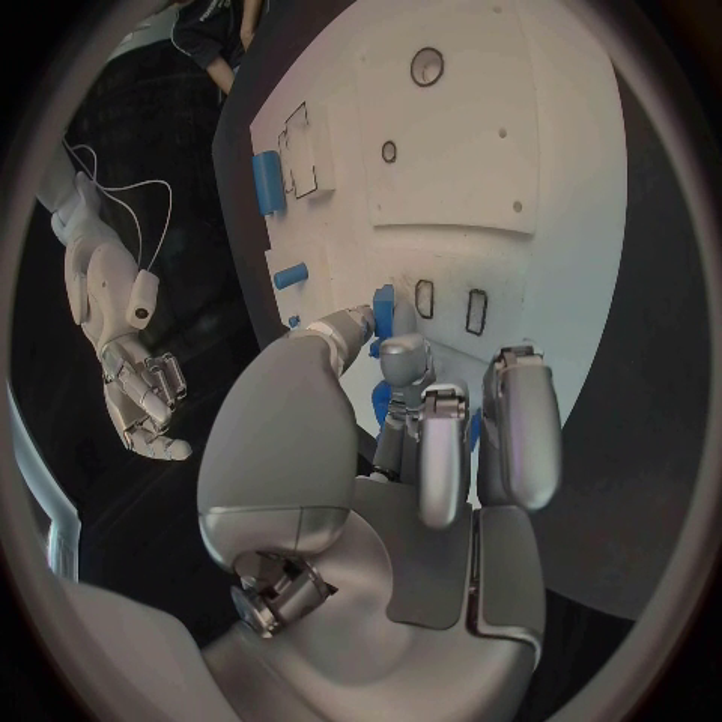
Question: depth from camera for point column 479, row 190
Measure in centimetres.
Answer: 8.4 centimetres

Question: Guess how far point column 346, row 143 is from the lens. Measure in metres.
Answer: 0.126 metres

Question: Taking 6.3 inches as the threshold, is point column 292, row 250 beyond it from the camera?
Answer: Yep

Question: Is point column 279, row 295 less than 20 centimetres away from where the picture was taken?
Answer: Nope

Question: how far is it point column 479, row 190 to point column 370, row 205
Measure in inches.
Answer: 3.0 inches

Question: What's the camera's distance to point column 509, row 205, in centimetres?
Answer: 7.7 centimetres

